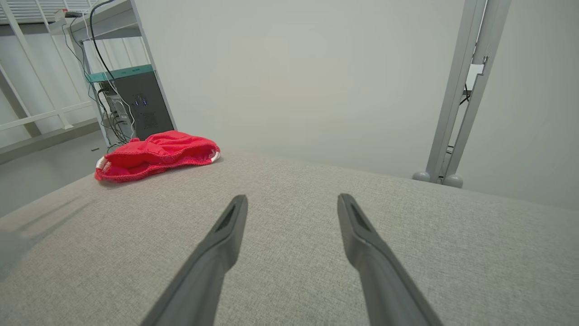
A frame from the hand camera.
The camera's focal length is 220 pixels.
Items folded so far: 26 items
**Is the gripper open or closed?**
The gripper is open.

**How far is it from the surface at (315, 174) over to the garment near (156, 153)?**
Just about 266 mm.

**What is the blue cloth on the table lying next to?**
The cloth on the table is red, not blue, and it lies near the table's edge on the left.

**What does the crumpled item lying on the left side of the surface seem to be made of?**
Soft fabric

**Is it the metal frame post near (458, 90) or the surface at (260, 25) that's farther from the camera?**
The surface at (260, 25), I'd say.

**How far is the surface at (324, 98) from where the picture was taken?**
Estimated at 610 mm.

**Work out whether the garment near (156, 153) or the surface at (226, 304) is the more distant one.**
The garment near (156, 153), it's more distant.

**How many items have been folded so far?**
So far, 26 items have been folded.

